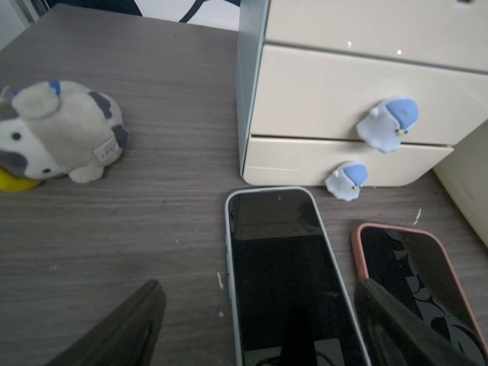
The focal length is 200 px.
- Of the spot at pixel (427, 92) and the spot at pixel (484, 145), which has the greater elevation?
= spot at pixel (427, 92)
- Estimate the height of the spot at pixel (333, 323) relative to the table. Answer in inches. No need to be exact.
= 0
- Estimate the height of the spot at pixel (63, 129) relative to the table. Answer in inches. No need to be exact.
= 2
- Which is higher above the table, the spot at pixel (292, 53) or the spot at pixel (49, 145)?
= spot at pixel (292, 53)
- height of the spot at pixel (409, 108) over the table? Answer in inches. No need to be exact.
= 4
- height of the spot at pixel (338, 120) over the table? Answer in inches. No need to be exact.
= 3
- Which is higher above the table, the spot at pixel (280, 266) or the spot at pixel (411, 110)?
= spot at pixel (411, 110)
